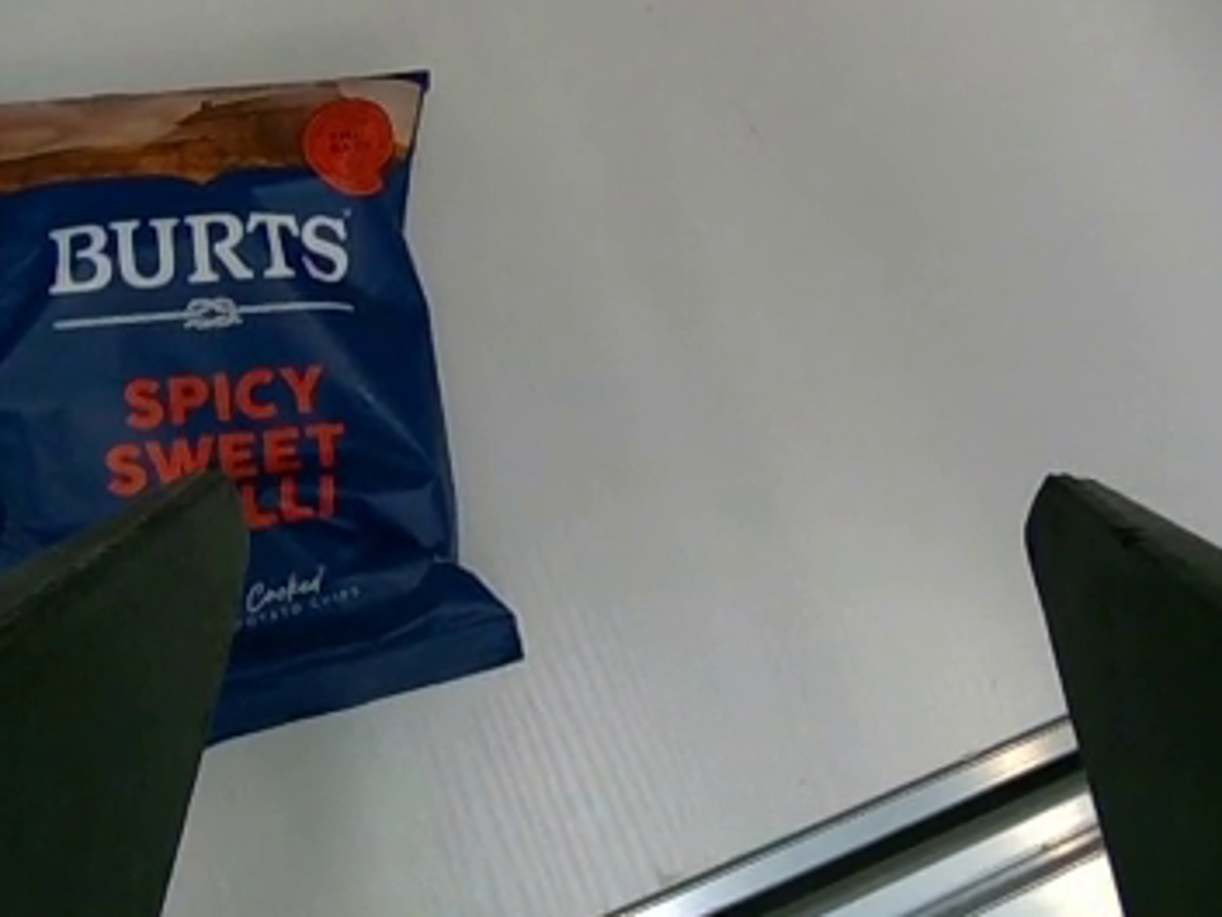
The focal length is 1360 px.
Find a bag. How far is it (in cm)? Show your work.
Location: (185, 262)
Edge pixels: (200, 92), (261, 725)
Apparent size = sqrt((261 - 200)^2 + (725 - 92)^2) = 636 px
Real size ≈ 17.2 cm
Depth = focal length * real size / apparent size = 1360 * 17.2 / 636 = 36.8 cm
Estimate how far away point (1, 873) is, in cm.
9.3
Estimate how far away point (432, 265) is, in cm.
41.3
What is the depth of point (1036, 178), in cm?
48.8
